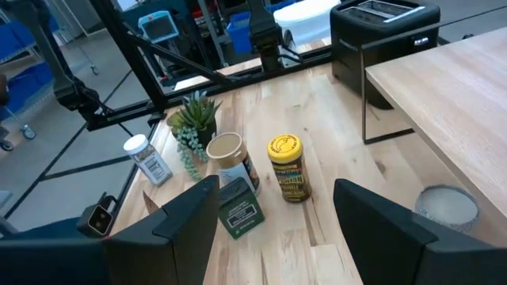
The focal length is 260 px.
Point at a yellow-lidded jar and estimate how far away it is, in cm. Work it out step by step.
Position in the image: (286, 155)
Edge pixels: (275, 172), (304, 165)
Size in the image = sqrt((304 - 275)^2 + (172 - 165)^2) = 30 px
Actual size ≈ 4.3 cm
Depth = focal length * actual size / size in the image = 260 * 4.3 / 30 = 37.3 cm
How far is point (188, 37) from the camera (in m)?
2.669
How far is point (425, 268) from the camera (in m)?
0.059
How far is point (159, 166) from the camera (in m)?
0.519
